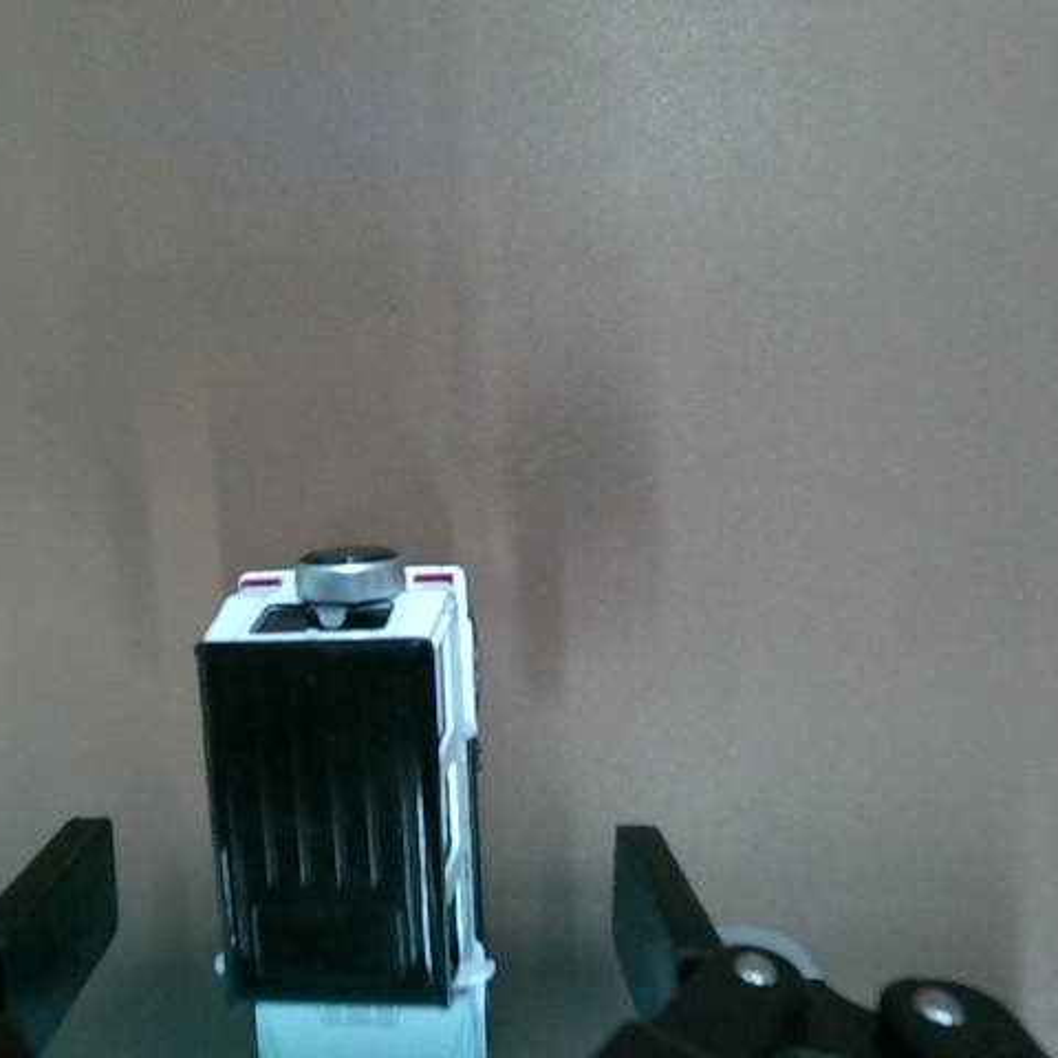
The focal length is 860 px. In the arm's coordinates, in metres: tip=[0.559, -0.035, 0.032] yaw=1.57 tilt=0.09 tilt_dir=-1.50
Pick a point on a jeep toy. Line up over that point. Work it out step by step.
Jeep toy: pixel (347, 794)
Where the gripper would land: (372, 842)
Gap right in the picture ≈ 0.000 m
Gap up in the picture ≈ 0.022 m
Picture right, in the arm's axes = (cos(yaw), sin(yaw)) = (cos(1.57), sin(1.57)) = (0.001, 1.000)
Picture up, in the arm's axes = (-sin(yaw), cos(yaw)) = (-1.000, 0.001)
Move = gap right · picture right + gap up · picture up = 0.000 · (0.001, 1.000) + 0.022 · (-1.000, 0.001) = (-0.022, 0.000) m
New position = tip + move = (0.559, -0.035) + (-0.022, 0.000) = (0.537, -0.035) m
Length of the move = √((-0.022)² + 0.000²) = 0.022 m
Lined up before the move (within 0.02 m)? 0.022 ≥ 0.02, so no
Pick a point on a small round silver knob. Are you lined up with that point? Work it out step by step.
Small round silver knob: pixel (351, 580)
Where the gripper would land: (372, 842)
Gap right in the picture ≈ 0.000 m
Gap up in the picture ≈ 0.054 m
Picture right, in the arm's axes = (cos(yaw), sin(yaw)) = (cos(1.57), sin(1.57)) = (0.001, 1.000)
Picture up, in the arm's axes = (-sin(yaw), cos(yaw)) = (-1.000, 0.001)
Move = gap right · picture right + gap up · picture up = 0.000 · (0.001, 1.000) + 0.054 · (-1.000, 0.001) = (-0.054, 0.000) m
New position = tip + move = (0.559, -0.035) + (-0.054, 0.000) = (0.505, -0.035) m
Length of the move = √((-0.054)² + 0.000²) = 0.054 m
Lined up (within 0.02 m)? 0.054 ≥ 0.02, so no
